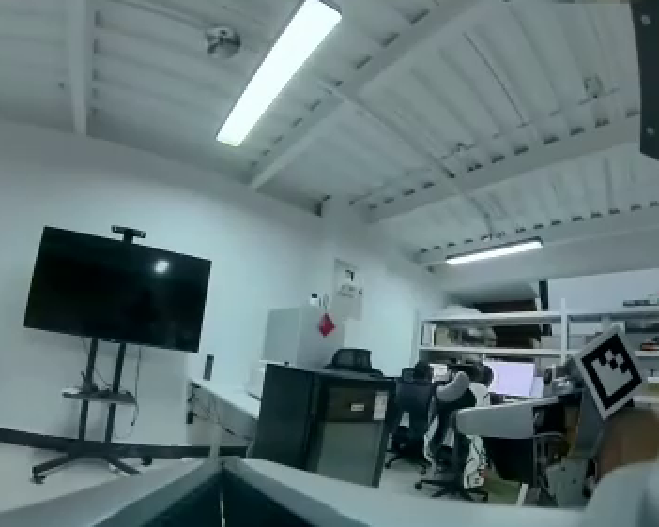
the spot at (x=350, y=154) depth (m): 3.65
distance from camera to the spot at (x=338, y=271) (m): 4.38
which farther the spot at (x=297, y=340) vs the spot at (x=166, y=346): spot at (x=297, y=340)
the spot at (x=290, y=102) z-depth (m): 2.81
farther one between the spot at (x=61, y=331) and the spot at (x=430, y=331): spot at (x=430, y=331)
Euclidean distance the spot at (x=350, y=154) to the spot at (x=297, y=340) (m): 2.36
